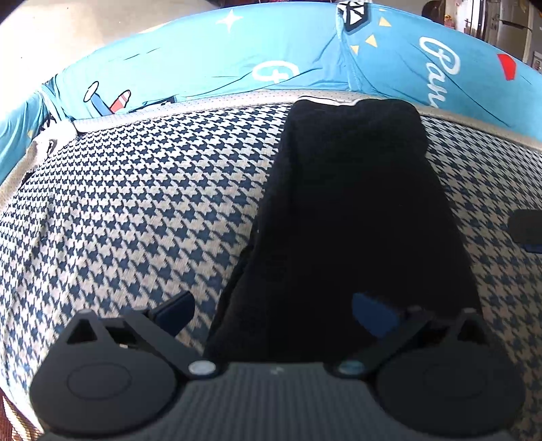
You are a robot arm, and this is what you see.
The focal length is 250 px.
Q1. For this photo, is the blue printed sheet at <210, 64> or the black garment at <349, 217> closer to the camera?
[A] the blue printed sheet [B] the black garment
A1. B

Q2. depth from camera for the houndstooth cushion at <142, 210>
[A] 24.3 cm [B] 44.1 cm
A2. A

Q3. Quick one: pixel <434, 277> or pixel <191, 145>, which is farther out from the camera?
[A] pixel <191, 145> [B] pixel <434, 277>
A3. A

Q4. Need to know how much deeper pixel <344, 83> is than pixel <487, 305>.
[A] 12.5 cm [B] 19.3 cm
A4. B

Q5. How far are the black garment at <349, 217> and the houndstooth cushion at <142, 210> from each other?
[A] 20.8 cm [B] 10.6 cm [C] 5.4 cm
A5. A

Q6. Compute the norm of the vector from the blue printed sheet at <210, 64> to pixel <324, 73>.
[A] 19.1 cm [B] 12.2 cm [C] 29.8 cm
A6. A

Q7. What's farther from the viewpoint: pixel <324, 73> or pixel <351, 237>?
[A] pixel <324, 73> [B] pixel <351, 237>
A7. A

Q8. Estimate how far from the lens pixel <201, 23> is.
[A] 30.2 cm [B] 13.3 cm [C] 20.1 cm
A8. A

